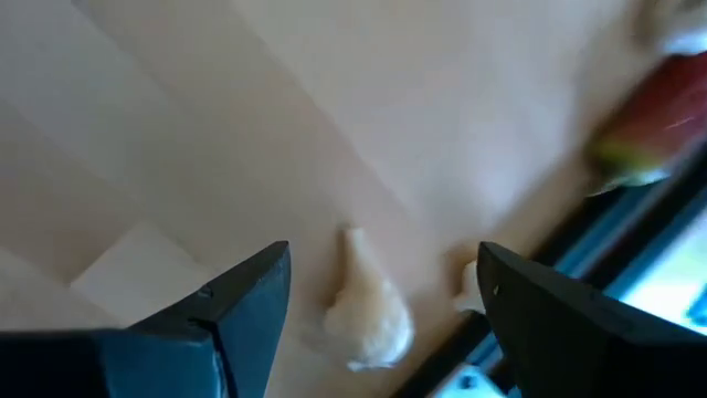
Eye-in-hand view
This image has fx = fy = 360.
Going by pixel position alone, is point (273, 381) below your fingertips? yes
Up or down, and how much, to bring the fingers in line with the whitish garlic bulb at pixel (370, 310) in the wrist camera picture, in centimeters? down 6.4
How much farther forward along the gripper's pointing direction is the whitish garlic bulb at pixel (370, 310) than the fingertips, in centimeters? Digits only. 5.8
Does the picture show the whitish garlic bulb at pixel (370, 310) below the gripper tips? yes
